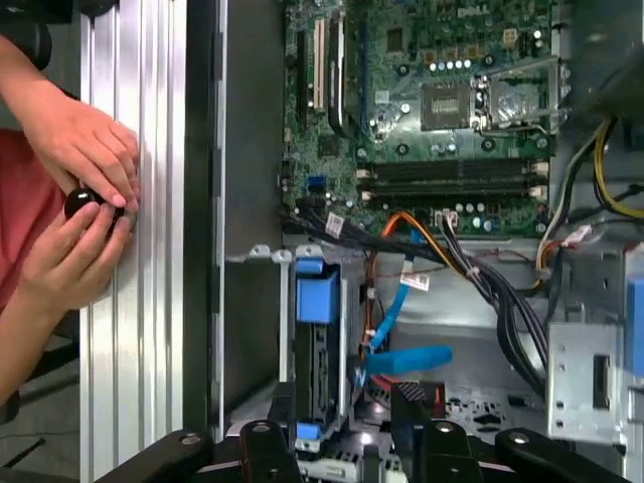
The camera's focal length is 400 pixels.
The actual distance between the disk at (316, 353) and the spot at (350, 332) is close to 33 millimeters.
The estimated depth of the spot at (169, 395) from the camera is 477 millimeters.
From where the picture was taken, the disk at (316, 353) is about 258 millimeters away.
